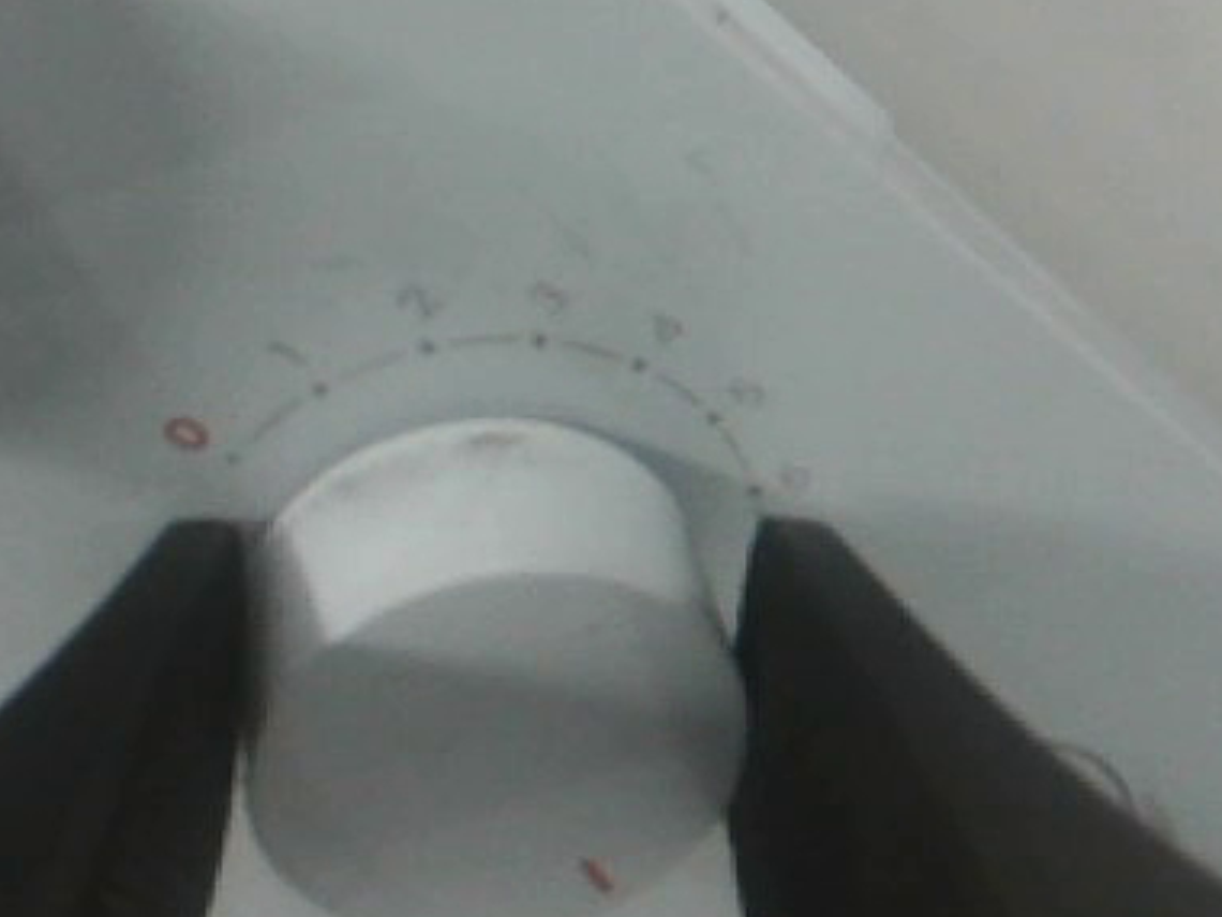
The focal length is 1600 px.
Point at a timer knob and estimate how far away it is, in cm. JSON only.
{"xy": [480, 754], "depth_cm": 11.0}
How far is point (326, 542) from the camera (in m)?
0.111
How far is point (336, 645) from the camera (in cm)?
10.5
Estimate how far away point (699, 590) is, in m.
0.113
